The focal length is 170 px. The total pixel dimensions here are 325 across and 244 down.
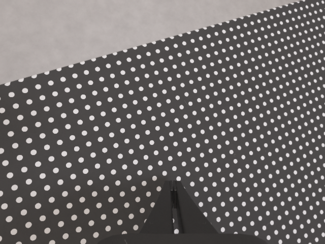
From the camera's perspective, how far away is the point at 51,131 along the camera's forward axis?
0.154m

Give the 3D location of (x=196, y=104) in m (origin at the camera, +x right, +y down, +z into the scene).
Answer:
(0.037, -0.019, 0.186)

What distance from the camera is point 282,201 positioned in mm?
192

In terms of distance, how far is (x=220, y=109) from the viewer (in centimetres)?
19.1

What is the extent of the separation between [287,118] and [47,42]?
99.6 centimetres

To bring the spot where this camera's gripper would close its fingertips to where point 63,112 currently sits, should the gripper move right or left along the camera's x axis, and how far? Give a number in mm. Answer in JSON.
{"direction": "left", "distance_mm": 101}

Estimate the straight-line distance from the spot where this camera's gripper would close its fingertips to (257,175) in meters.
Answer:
0.103

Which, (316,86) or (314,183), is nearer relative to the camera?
(314,183)

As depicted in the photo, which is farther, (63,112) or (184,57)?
(184,57)

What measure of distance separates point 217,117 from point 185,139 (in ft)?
0.145

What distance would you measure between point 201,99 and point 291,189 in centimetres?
14.7

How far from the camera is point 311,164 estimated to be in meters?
0.207

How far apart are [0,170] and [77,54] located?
828mm

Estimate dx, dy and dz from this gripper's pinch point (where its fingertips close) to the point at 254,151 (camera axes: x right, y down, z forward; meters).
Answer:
(0.095, -0.027, 0.038)

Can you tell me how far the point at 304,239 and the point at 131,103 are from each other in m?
0.244

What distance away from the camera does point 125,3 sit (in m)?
0.917

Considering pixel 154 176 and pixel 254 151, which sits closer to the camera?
pixel 154 176

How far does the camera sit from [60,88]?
160mm

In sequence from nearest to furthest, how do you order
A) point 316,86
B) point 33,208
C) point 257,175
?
point 33,208, point 257,175, point 316,86

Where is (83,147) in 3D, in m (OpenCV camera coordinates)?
(-0.073, 0.024, 0.158)

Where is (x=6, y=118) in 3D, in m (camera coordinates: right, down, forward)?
(-0.136, -0.003, 0.148)

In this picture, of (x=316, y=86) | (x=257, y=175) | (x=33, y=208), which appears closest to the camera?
(x=33, y=208)

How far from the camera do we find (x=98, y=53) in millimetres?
853

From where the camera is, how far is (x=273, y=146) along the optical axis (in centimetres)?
19.9

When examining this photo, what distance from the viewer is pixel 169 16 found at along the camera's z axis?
0.961 m

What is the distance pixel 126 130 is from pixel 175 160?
5.8cm
